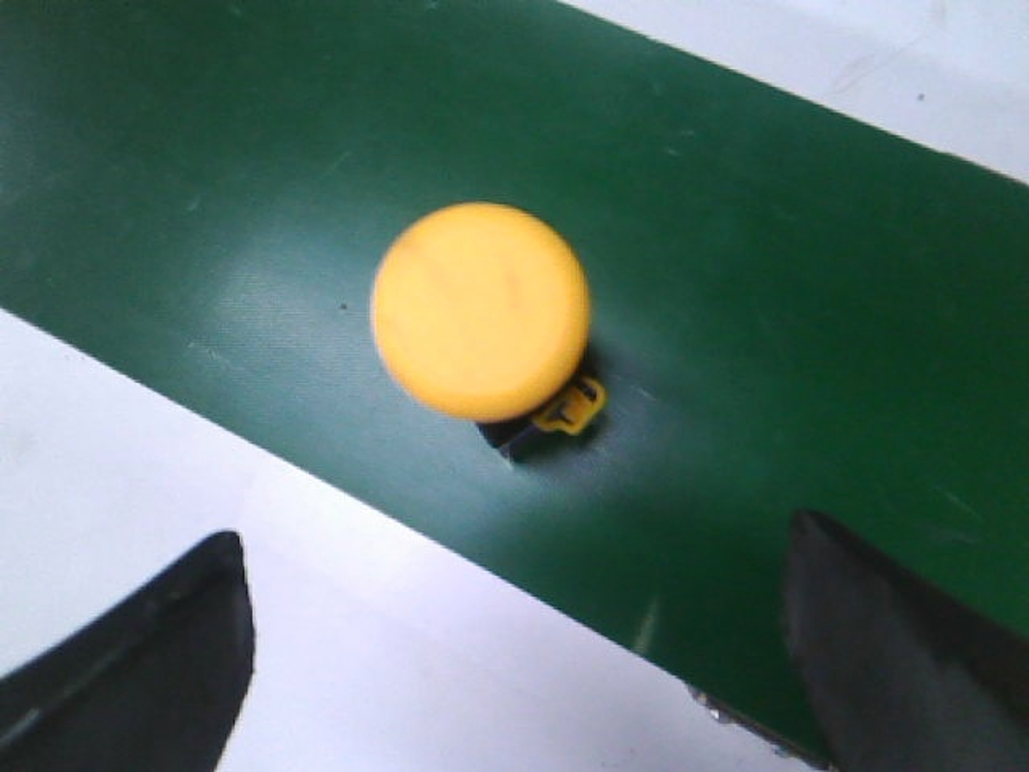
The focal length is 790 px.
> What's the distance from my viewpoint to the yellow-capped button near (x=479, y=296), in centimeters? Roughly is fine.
Its depth is about 13 cm.
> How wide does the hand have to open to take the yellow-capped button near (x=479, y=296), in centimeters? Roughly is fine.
It's about 4 cm across.
